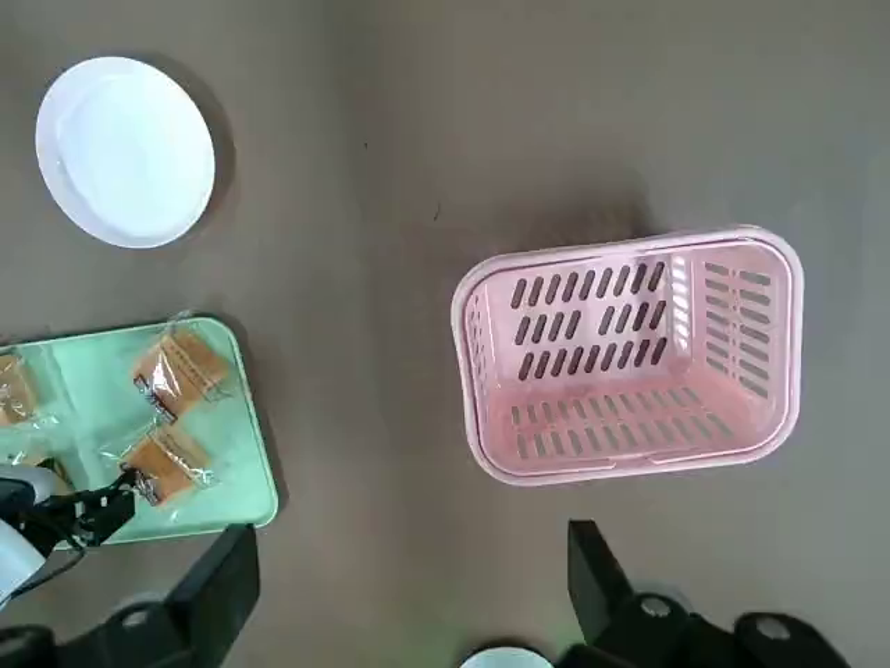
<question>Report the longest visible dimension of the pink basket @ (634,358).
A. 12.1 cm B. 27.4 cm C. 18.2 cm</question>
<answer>B</answer>
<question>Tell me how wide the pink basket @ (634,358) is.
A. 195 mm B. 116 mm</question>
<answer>A</answer>
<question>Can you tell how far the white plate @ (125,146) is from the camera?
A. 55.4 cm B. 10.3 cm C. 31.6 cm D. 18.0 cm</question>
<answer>A</answer>
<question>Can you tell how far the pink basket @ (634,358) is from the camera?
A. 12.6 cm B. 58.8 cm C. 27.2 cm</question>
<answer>B</answer>
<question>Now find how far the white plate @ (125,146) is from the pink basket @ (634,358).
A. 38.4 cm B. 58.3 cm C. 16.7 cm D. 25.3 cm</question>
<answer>B</answer>
